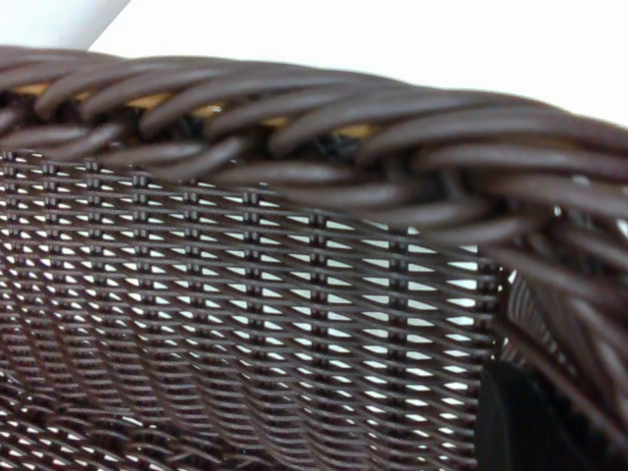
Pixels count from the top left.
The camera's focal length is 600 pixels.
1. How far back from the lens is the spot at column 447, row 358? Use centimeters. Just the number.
19.0
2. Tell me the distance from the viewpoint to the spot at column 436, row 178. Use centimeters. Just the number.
11.3
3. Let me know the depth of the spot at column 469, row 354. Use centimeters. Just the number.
18.6
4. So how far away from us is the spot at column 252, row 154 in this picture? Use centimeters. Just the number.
12.5
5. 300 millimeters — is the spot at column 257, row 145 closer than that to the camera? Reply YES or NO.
YES
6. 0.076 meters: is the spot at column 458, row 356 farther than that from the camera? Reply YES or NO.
YES
